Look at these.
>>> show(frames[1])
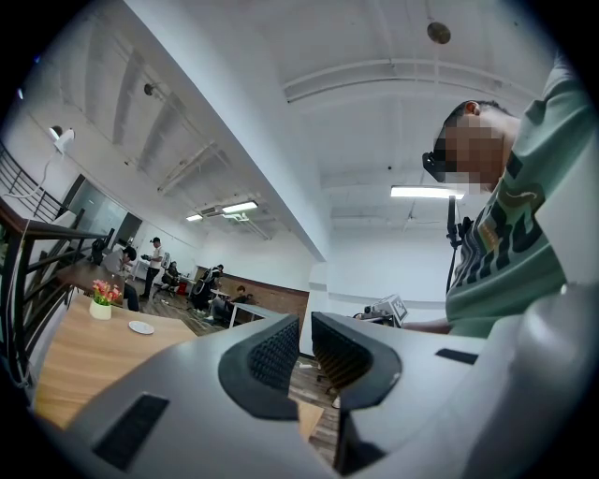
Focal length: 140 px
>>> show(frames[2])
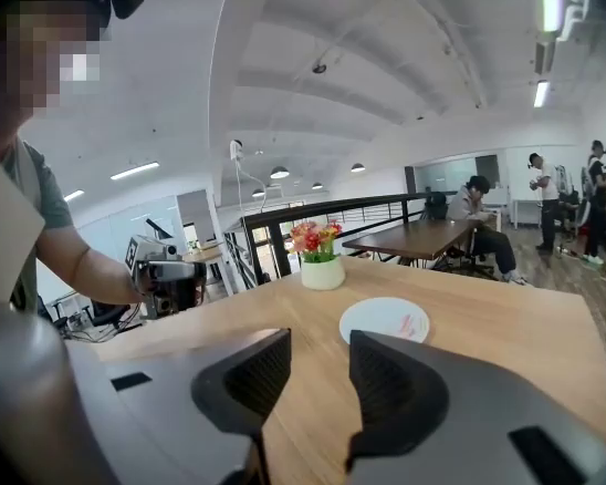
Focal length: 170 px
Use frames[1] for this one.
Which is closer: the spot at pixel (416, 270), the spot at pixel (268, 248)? spot at pixel (416, 270)
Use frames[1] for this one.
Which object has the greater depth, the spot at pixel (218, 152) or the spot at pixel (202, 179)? spot at pixel (202, 179)
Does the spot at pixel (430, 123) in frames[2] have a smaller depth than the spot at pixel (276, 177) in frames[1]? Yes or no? no
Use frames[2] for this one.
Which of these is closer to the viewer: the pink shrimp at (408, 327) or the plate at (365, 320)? pink shrimp
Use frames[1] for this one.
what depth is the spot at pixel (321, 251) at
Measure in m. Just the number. 2.82
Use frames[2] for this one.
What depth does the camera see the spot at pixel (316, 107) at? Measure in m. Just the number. 3.72
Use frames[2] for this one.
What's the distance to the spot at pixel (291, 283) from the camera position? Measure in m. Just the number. 0.55
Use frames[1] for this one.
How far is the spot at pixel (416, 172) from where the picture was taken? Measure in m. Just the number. 1.96
